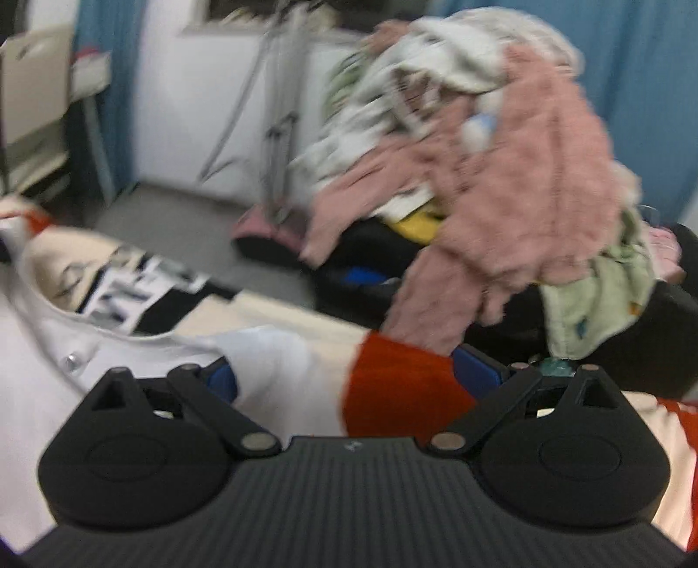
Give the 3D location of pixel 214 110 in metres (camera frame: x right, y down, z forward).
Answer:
(-0.590, -0.676, 1.158)

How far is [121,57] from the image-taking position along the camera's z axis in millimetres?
941

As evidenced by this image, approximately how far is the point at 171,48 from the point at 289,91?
759 millimetres

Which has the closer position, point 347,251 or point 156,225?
point 347,251

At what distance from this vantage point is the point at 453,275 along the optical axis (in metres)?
0.69

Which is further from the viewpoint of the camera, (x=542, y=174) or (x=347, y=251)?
(x=347, y=251)

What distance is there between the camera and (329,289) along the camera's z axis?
0.81m

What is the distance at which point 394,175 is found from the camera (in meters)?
0.69

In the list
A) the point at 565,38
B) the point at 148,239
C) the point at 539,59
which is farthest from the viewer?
the point at 148,239

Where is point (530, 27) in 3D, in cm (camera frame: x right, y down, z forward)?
(46.4, -64.1, 57.7)

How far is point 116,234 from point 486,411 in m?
1.57

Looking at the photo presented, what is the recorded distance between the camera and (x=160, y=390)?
76mm

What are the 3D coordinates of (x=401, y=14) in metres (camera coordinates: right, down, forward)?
(0.180, -0.994, 0.959)

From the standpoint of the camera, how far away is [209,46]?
1007mm

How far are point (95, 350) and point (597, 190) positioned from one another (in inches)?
33.64

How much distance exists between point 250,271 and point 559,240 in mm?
1021

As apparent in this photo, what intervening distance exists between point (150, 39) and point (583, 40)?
1795 mm

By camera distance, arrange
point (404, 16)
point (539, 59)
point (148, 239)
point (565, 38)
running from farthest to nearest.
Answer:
point (148, 239), point (404, 16), point (565, 38), point (539, 59)

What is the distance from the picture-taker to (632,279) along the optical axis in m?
0.64

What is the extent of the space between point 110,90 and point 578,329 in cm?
199.0

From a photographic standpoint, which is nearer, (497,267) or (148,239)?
(497,267)

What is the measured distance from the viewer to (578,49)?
0.74 meters

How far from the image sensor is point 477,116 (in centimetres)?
61.5
